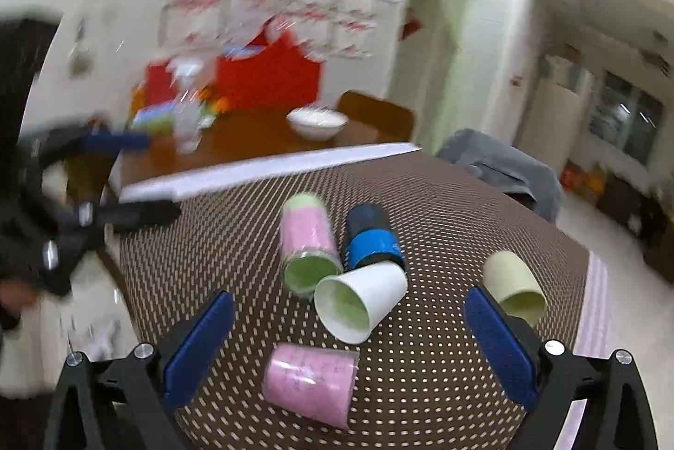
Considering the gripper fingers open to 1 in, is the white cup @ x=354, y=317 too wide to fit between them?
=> Yes.
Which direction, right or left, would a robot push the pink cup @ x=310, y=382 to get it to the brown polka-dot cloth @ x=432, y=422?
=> right
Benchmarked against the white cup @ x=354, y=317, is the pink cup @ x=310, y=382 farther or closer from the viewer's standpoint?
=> closer
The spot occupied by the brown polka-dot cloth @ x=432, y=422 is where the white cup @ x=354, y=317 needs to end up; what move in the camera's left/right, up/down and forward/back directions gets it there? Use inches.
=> right by 2.8; down by 3.3; back by 3.4
